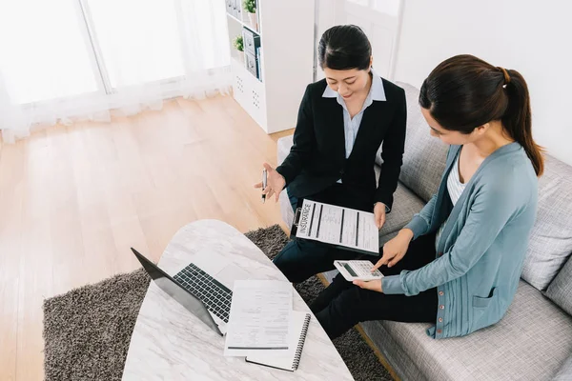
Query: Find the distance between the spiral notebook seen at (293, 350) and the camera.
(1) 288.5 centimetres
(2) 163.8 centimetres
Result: 2
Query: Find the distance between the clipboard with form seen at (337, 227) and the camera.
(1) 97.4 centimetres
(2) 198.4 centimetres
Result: 2
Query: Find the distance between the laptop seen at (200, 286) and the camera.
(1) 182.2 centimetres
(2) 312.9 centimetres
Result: 1
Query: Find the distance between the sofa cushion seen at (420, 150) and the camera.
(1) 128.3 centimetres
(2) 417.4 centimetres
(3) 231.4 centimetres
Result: 3
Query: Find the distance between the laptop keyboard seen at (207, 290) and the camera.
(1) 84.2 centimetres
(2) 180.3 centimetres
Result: 2
